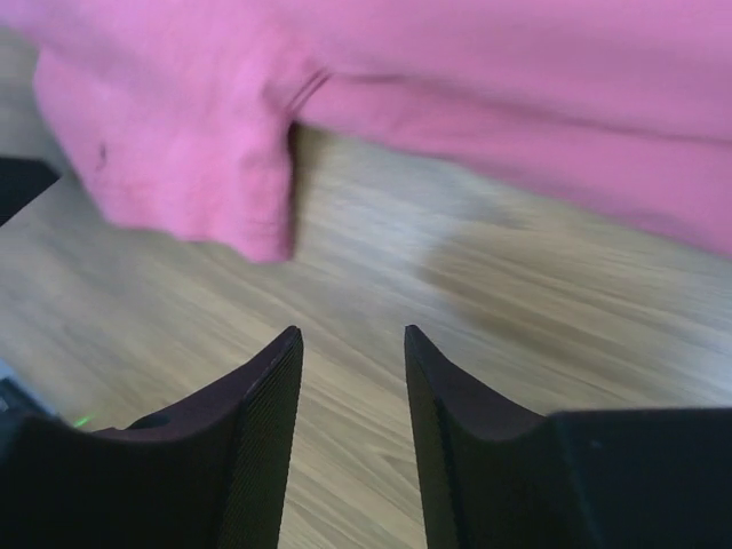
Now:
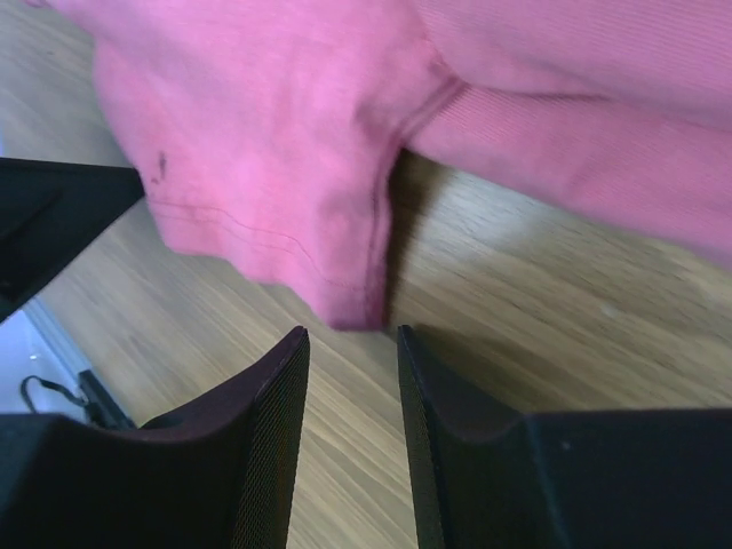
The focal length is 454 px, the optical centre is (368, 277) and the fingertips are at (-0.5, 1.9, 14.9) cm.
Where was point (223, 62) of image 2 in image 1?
[166, 65]
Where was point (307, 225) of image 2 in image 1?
[231, 184]
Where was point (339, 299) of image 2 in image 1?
[257, 234]
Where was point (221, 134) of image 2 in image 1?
[158, 123]
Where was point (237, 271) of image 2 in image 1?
[171, 236]
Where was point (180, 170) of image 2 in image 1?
[119, 158]
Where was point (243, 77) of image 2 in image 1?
[180, 75]
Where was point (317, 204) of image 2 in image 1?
[237, 166]
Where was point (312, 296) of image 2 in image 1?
[237, 238]
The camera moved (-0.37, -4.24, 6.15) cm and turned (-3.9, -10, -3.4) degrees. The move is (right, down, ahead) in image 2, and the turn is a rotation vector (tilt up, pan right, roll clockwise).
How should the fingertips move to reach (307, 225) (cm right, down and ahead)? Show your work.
Match in image 1: (231, 184)
Lens distortion: small
With the camera's turn undone = (231, 184) rotated by (3.9, 10, 3.4) degrees = (319, 150)
Parallax in y = 150 − 225 = -75 px
Pixels from centre = 150 − 277 = -127 px
Depth = (focal length × move down − pixels from centre × move ahead) / parallax = (454 × (-4.24) − (-127) × 6.15) / (-75) = (-1924.96 − (-781.05)) / (-75) = -1143.91 / (-75) = 15.3 cm
Right of the camera = (x − centre x) × depth / focal length = (307 − 368) × 15.3 / 454 = -2.1 cm
Down from the camera = (y − centre y) × depth / focal length = (225 − 277) × 15.3 / 454 = -1.8 cm
Offset = (right, down, depth) − fingertips = (-2.1, -1.8, 15.3) − (-0.5, 1.9, 14.9) = (-1.6, -3.7, 0.4) cm
Is that point where the fingertips would close? no
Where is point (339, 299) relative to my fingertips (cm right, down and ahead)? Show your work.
Match in image 1: (257, 234)
Lens distortion: small
With the camera's turn undone = (257, 234) rotated by (3.9, 10, 3.4) degrees = (341, 200)
Parallax in y = 200 − 299 = -99 px
Pixels from centre = 200 − 277 = -77 px
Depth = (focal length × move down − pixels from centre × move ahead) / parallax = (454 × (-4.24) − (-77) × 6.15) / (-99) = (-1924.96 − (-473.55)) / (-99) = -1451.41 / (-99) = 14.7 cm
Right of the camera = (x − centre x) × depth / focal length = (339 − 368) × 14.7 / 454 = -0.9 cm
Down from the camera = (y − centre y) × depth / focal length = (299 − 277) × 14.7 / 454 = 0.7 cm
Offset = (right, down, depth) − fingertips = (-0.9, 0.7, 14.7) − (-0.5, 1.9, 14.9) = (-0.4, -1.2, -0.2) cm
Is that point where the fingertips would close? maybe
